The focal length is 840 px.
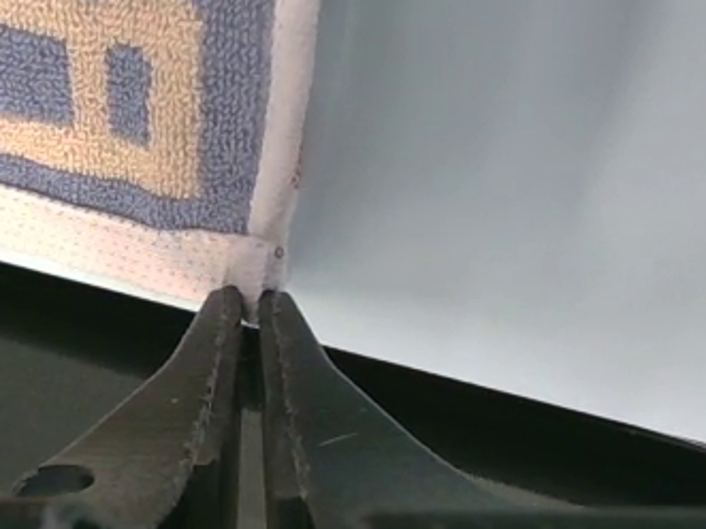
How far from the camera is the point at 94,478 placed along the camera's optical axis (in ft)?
0.23

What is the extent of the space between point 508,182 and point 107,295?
84mm

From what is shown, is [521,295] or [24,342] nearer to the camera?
[521,295]

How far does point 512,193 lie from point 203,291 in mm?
62

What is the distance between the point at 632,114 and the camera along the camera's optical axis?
12.4 centimetres

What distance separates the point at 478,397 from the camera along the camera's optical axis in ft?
0.51

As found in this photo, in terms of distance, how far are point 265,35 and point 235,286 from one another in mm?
48

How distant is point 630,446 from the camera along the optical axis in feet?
0.50

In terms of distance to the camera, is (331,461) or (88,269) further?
(88,269)

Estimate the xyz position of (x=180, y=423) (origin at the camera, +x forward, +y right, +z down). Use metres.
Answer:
(0.088, -0.019, 0.017)

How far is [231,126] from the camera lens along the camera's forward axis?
0.14 metres

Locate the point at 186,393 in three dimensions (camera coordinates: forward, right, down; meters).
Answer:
(0.098, -0.020, 0.016)

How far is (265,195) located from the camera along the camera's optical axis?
0.15m

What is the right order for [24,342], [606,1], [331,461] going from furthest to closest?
1. [24,342]
2. [606,1]
3. [331,461]

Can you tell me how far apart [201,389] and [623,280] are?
0.237 feet

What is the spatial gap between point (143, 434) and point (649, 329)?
3.52 inches

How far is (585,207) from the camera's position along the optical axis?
0.13 meters

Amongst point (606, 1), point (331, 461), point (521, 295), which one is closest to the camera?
point (331, 461)

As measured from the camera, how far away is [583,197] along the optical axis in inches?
5.19

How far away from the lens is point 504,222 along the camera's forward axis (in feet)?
0.45

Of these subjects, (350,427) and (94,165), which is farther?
(94,165)

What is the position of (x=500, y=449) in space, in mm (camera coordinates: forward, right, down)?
(158, 27, 34)

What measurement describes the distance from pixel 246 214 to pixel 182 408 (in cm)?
6.3
